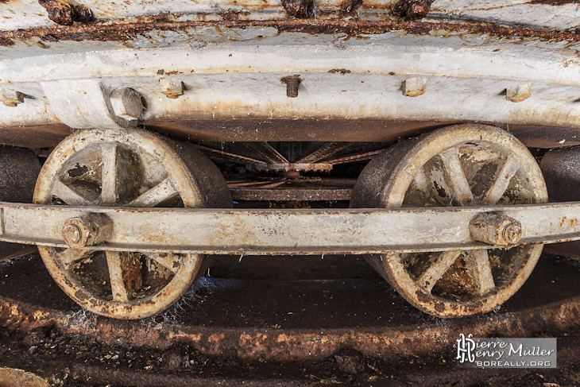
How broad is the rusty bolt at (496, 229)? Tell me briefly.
Approximately 54 millimetres.
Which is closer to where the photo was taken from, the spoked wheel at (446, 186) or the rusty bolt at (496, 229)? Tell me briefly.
Looks like the rusty bolt.
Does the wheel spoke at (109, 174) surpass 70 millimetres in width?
No
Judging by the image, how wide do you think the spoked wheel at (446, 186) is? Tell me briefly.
About 395 millimetres across.
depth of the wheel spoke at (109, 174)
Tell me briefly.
About 639 millimetres.
